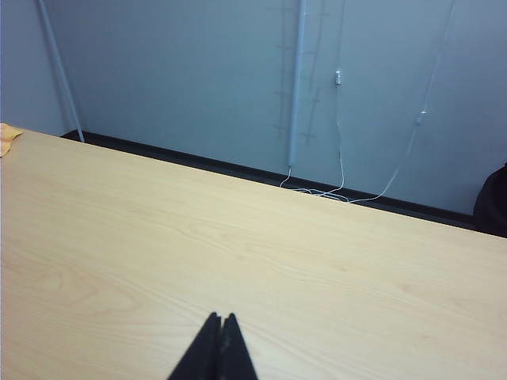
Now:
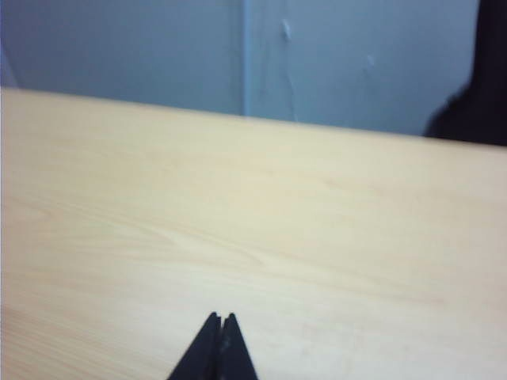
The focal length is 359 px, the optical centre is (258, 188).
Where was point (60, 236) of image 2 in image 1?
[144, 329]
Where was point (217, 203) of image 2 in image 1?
[290, 302]
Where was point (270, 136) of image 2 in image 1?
[336, 219]
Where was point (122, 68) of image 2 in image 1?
[177, 106]
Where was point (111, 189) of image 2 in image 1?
[187, 275]
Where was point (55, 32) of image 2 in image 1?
[118, 70]
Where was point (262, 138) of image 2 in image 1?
[329, 222]
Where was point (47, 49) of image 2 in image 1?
[109, 85]
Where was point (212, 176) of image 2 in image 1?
[283, 267]
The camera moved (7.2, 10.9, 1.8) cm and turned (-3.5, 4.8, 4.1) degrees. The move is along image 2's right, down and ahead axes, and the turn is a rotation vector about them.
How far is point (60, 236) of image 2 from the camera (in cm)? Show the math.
Match in image 1: (144, 329)
Lens distortion: small
Corrected for the turn = (144, 329) rotated by (3.5, -4.8, -4.1) degrees = (123, 317)
Disparity in y = 317 − 236 = 81 px
Pixels from centre = 317 − 188 = 129 px
Depth = (focal length × move down − pixels from centre × move ahead) / disparity = (359 × 10.9 − 129 × 1.8) / 81 = (3913.1 − 232.2) / 81 = 3680.9 / 81 = 45.4 cm
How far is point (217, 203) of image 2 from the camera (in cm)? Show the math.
Match in image 1: (290, 302)
Lens distortion: small
Corrected for the turn = (290, 302) rotated by (3.5, -4.8, -4.1) degrees = (267, 276)
Disparity in y = 276 − 203 = 73 px
Pixels from centre = 276 − 188 = 88 px
Depth = (focal length × move down − pixels from centre × move ahead) / disparity = (359 × 10.9 − 88 × 1.8) / 73 = (3913.1 − 158.4) / 73 = 3754.7 / 73 = 51.4 cm
